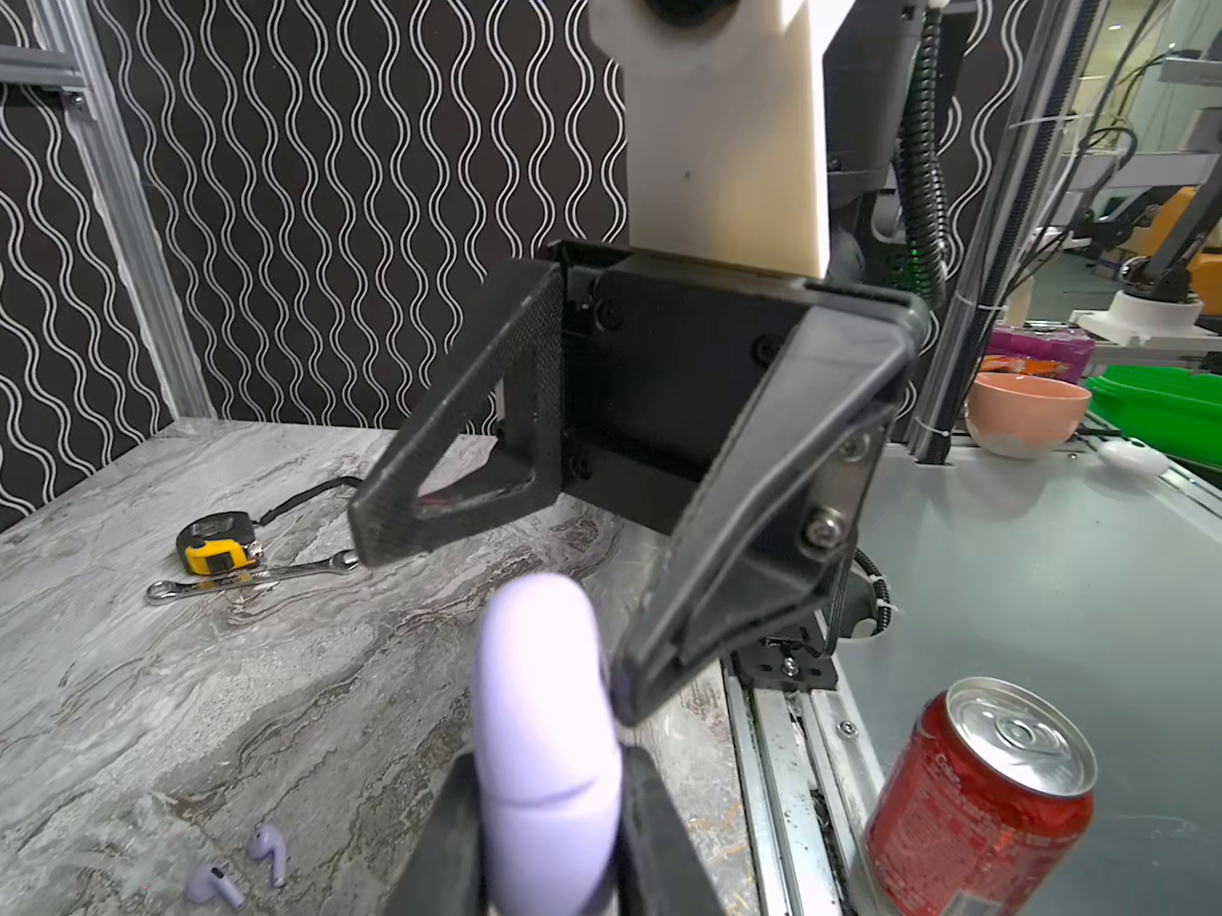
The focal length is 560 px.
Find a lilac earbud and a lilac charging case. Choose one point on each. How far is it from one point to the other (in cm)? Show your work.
Lilac earbud: at (266, 843), depth: about 31.7 cm
Lilac charging case: at (548, 754), depth: about 7.3 cm
Difference in the image plane: about 23.3 cm
Depth difference = 31.7 - 7.3 = 24.4 cm
Distance = sqrt(difference in the image plane^2 + depth difference^2) = sqrt(23.3^2 + 24.4^2) = 33.7 cm
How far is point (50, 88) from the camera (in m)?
0.64
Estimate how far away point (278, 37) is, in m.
0.61
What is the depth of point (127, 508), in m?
0.61
